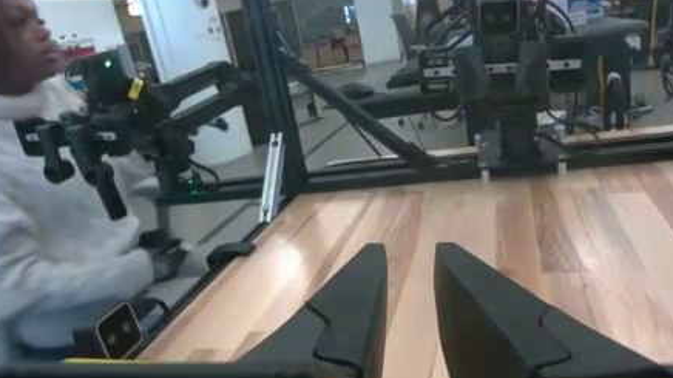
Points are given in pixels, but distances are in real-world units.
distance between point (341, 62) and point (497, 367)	483.4 centimeters
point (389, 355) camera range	39.8 centimeters
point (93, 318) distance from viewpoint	44.5 centimeters
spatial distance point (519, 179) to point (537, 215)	13.0 centimeters
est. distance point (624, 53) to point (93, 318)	123.6 centimeters
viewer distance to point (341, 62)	474.6 centimeters
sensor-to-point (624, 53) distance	116.3 centimeters
